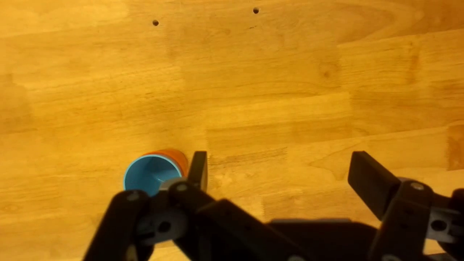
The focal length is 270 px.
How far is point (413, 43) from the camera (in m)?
0.42
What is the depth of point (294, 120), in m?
0.44
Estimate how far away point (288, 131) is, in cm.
44.1
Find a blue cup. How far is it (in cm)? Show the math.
Location: (150, 173)
Edge pixels: (124, 188), (184, 155)
Span in pixels = √((184 - 124)² + (188 - 155)²) = 68 px
Actual span ≈ 10.1 cm
Depth = focal length × actual span / span in pixels = 270 × 10.1 / 68 = 40.1 cm
